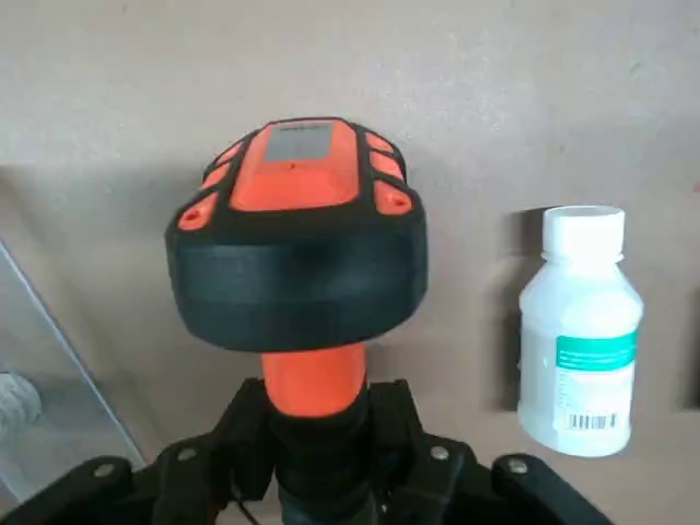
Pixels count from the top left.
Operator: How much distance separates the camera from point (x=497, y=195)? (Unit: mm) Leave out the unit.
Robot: 186
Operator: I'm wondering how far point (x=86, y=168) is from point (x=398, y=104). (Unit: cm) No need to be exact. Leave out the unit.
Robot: 14
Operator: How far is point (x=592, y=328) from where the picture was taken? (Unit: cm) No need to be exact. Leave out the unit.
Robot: 16
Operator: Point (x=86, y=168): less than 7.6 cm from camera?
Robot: No
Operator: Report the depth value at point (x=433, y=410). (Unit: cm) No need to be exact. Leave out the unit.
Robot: 22
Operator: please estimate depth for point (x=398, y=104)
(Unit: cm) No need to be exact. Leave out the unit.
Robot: 18
